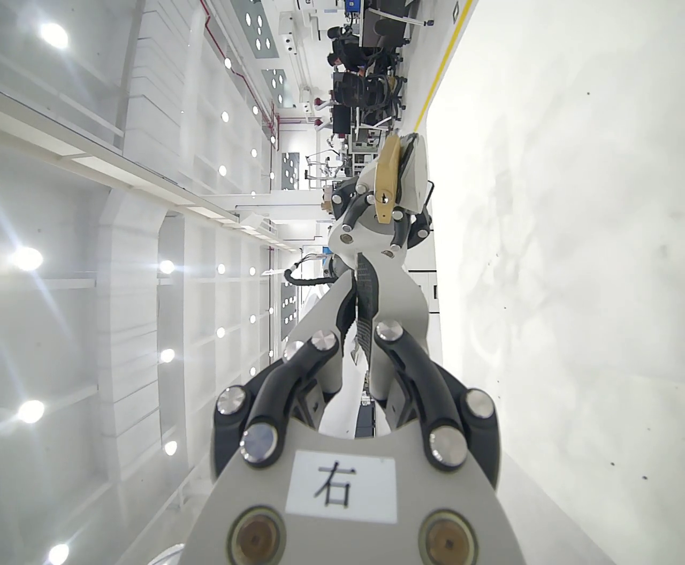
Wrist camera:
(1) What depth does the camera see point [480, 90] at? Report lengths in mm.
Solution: About 328 millimetres.
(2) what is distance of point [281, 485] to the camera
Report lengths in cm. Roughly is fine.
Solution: I'd estimate 6 centimetres.
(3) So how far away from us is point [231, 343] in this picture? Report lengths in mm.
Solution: About 5386 millimetres from the camera.
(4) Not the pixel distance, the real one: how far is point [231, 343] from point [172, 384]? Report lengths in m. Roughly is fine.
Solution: Around 1.64 metres, point to point.
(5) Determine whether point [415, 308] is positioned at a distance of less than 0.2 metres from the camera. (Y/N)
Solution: Y
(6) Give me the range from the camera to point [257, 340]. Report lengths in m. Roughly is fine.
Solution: It's about 6.35 metres away.
